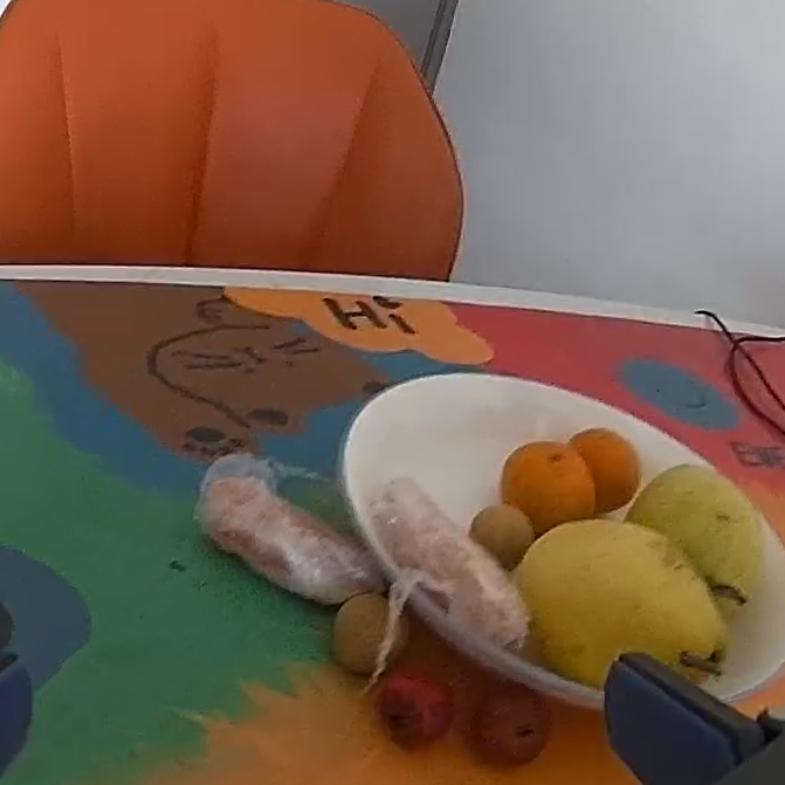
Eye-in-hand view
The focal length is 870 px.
Of the round brown fruit @ (363, 621) and the orange @ (544, 479), the one farther from the camera is the orange.
The small dark red fruit @ (414, 706) appears at a camera distance of 26 cm.
